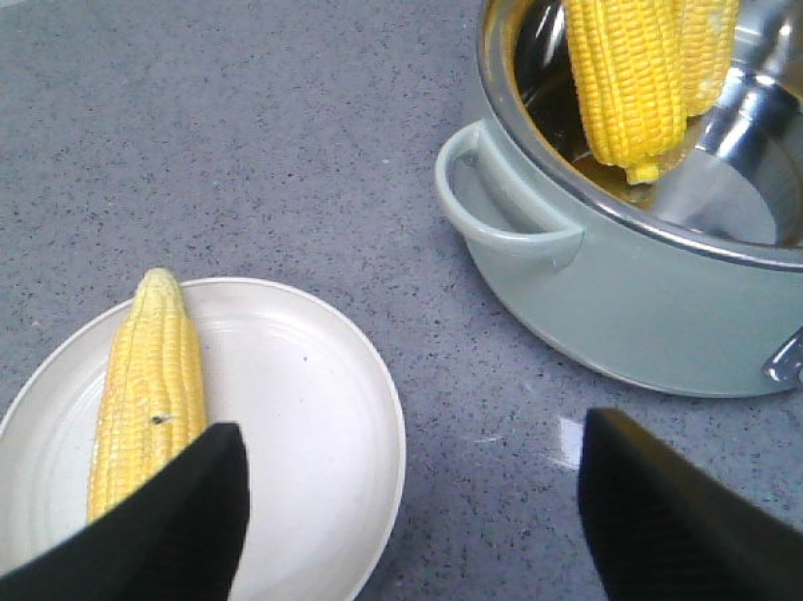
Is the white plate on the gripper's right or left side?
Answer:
The white plate? left.
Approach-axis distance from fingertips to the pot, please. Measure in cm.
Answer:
13.4 cm along the approach axis.
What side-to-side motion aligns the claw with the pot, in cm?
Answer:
About 11.3 cm right.
